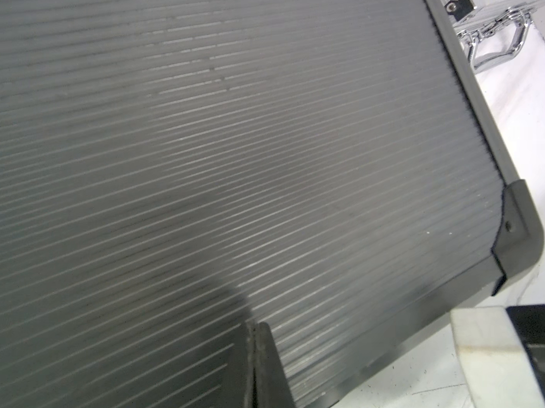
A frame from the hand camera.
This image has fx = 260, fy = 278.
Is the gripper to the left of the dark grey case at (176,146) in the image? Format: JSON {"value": false}
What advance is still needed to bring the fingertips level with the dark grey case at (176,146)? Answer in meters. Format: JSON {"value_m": 0.037}
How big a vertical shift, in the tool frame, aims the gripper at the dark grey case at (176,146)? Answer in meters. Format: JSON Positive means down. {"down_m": -0.054}
